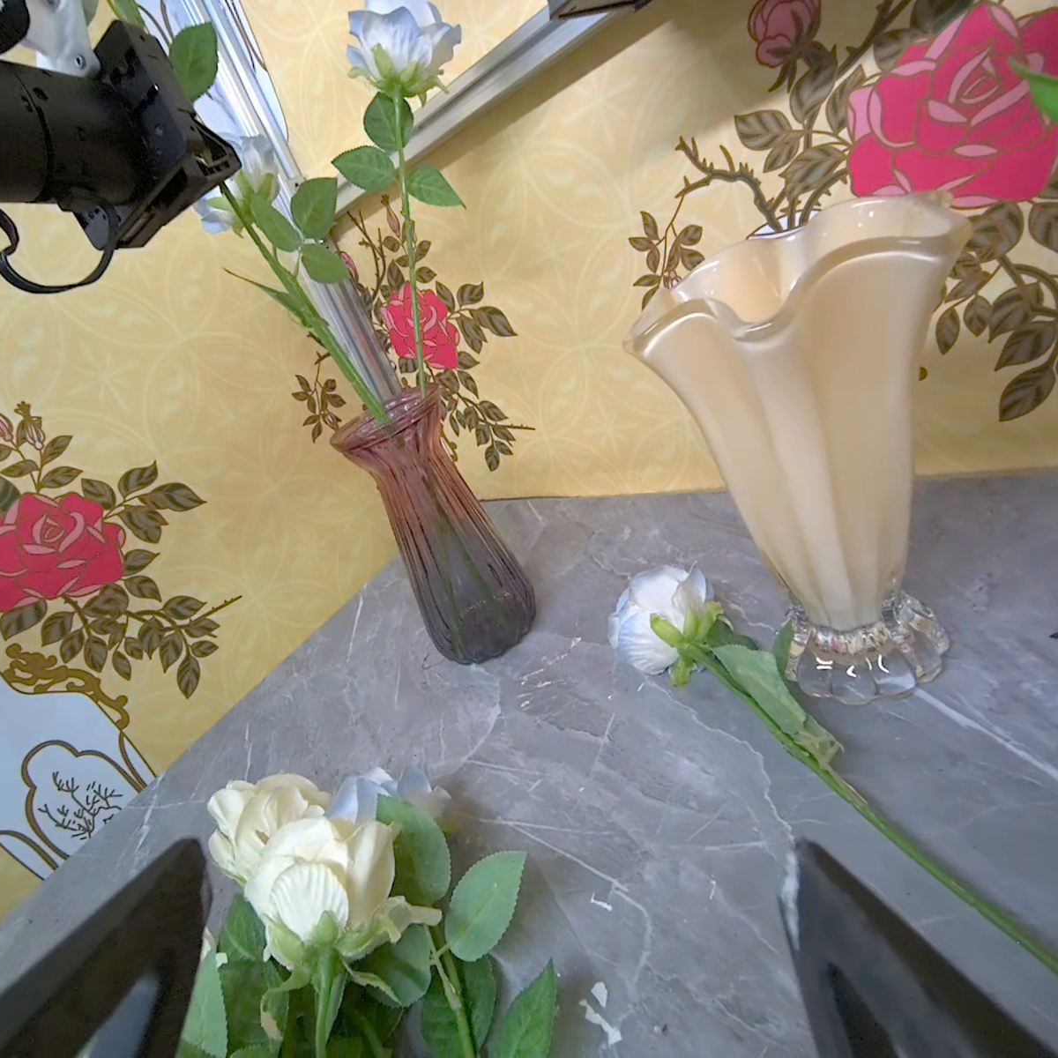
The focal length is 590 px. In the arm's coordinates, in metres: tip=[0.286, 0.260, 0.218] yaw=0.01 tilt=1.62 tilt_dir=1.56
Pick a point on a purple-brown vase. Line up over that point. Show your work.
Purple-brown vase: pixel (468, 578)
Going straight down, the gripper lands: below the image
Gap right in the image ≈ -0.074 m
Gap up in the image ≈ 0.374 m
Image right, in the arm's axes = (cos(yaw), sin(yaw)) = (cos(0.01), sin(0.01)) = (1.000, 0.010)
Image up, in the arm's axes = (-sin(yaw), cos(yaw)) = (-0.010, 1.000)
Move = gap right × image right + gap up × image up = -0.074 × (1.000, 0.010) + 0.374 × (-0.010, 1.000) = (-0.078, 0.373) m
Target = tip + move = (0.286, 0.260) + (-0.078, 0.373) = (0.208, 0.633) m
Length of the move = √((-0.078)² + 0.373²) = 0.381 m
Lined up before moving (within 0.02 m)? 0.381 ≥ 0.02, so no
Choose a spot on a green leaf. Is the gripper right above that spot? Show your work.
Green leaf: pixel (486, 894)
Going straight down, the gripper lands: below the image
Gap right in the image ≈ -0.078 m
Gap up in the image ≈ 0.141 m
Image right, in the arm's axes = (cos(yaw), sin(yaw)) = (cos(0.01), sin(0.01)) = (1.000, 0.010)
Image up, in the arm's axes = (-sin(yaw), cos(yaw)) = (-0.010, 1.000)
Move = gap right × image right + gap up × image up = -0.078 × (1.000, 0.010) + 0.141 × (-0.010, 1.000) = (-0.079, 0.140) m
Target = tip + move = (0.286, 0.260) + (-0.079, 0.140) = (0.207, 0.400) m
Length of the move = √((-0.079)² + 0.140²) = 0.161 m
Lined up (within 0.02 m)? 0.161 ≥ 0.02, so no
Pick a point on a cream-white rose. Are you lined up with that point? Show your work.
Cream-white rose: pixel (250, 809)
Going straight down, the gripper lands: below the image
Gap right in the image ≈ -0.201 m
Gap up in the image ≈ 0.185 m
Image right, in the arm's axes = (cos(yaw), sin(yaw)) = (cos(0.01), sin(0.01)) = (1.000, 0.010)
Image up, in the arm's axes = (-sin(yaw), cos(yaw)) = (-0.010, 1.000)
Move = gap right × image right + gap up × image up = -0.201 × (1.000, 0.010) + 0.185 × (-0.010, 1.000) = (-0.203, 0.183) m
Target = tip + move = (0.286, 0.260) + (-0.203, 0.183) = (0.083, 0.443) m
Length of the move = √((-0.203)² + 0.183²) = 0.273 m
Lined up (within 0.02 m)? 0.273 ≥ 0.02, so no
